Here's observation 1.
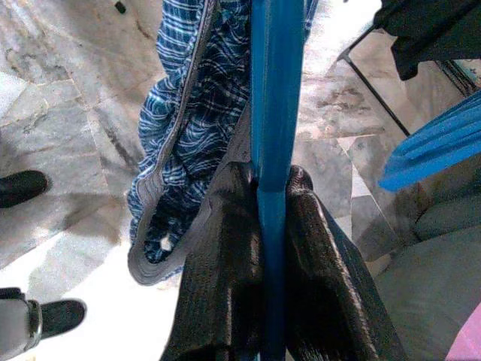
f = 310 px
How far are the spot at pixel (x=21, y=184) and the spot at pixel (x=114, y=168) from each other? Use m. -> 0.201 m
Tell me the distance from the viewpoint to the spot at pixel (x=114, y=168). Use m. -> 0.795 m
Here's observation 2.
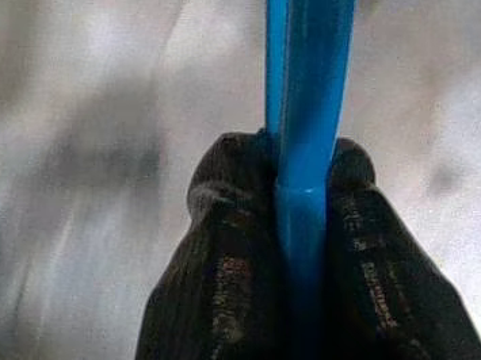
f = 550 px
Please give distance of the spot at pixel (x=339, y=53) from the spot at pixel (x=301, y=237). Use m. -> 0.024 m
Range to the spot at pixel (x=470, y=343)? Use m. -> 0.061 m
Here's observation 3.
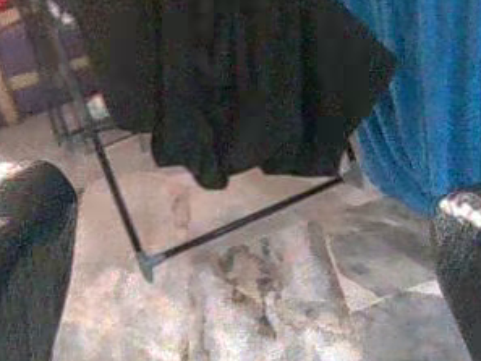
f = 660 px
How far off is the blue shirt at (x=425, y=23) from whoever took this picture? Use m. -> 0.956 m
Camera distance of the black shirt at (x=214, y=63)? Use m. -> 0.862 m
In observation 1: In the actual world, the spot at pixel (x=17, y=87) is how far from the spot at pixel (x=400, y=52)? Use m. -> 1.012 m
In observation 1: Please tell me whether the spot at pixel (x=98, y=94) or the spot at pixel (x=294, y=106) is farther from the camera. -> the spot at pixel (x=98, y=94)
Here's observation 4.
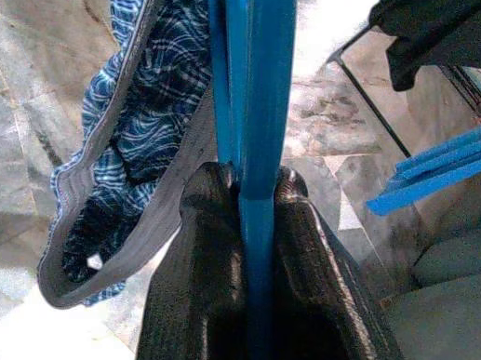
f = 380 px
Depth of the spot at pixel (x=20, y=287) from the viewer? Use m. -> 0.669 m
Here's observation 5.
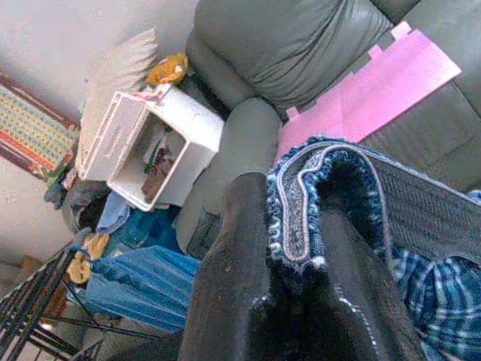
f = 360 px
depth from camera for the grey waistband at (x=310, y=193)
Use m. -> 0.072 m
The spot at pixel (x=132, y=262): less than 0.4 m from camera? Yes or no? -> no
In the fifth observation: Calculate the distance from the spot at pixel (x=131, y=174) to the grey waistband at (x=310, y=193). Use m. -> 1.345 m
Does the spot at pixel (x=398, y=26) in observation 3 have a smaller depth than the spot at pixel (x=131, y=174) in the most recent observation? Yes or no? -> yes
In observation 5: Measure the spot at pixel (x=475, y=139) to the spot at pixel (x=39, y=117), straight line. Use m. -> 1.930 m
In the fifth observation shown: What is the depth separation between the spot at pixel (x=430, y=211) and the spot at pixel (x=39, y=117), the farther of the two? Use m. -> 1.751 m
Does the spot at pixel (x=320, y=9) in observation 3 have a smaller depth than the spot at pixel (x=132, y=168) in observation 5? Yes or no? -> yes
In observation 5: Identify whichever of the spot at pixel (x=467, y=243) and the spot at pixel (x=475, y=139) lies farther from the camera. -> the spot at pixel (x=475, y=139)
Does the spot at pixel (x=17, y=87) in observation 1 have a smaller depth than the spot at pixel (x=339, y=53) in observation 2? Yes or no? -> no
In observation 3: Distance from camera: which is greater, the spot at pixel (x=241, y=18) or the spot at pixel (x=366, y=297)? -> the spot at pixel (x=366, y=297)
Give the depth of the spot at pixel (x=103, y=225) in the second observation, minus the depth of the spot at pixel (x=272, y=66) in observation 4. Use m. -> 0.703 m
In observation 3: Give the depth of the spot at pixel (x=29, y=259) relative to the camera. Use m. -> 0.075 m
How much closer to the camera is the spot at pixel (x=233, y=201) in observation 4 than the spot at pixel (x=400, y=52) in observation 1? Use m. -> 0.744 m
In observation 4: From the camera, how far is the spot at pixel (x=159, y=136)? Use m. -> 0.180 m
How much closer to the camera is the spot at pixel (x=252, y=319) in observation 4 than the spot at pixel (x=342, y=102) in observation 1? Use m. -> 1.169 m
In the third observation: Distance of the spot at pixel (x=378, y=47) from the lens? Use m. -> 0.838 m
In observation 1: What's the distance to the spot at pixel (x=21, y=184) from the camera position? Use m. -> 0.677 m
